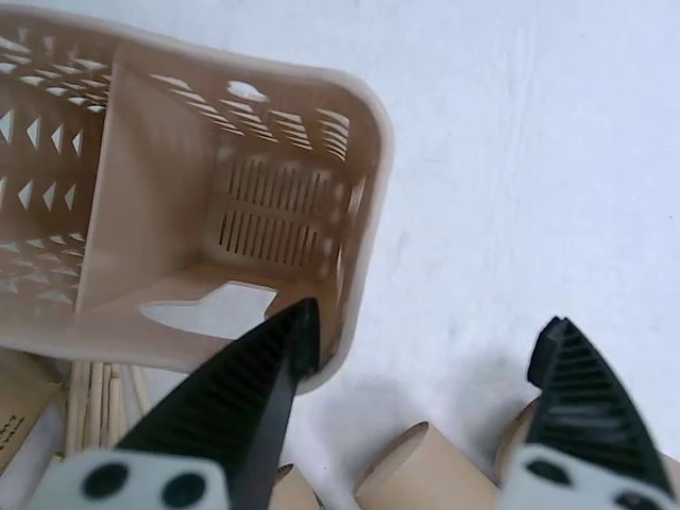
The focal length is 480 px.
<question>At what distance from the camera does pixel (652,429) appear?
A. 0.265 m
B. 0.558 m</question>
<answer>A. 0.265 m</answer>
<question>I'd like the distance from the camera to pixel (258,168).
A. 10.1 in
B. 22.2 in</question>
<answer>A. 10.1 in</answer>
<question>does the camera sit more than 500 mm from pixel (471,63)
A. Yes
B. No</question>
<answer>B. No</answer>
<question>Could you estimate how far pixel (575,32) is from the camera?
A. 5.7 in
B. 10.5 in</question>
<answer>B. 10.5 in</answer>
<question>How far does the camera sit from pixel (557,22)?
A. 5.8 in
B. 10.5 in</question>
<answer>B. 10.5 in</answer>
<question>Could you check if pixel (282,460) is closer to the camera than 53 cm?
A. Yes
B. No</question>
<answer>A. Yes</answer>
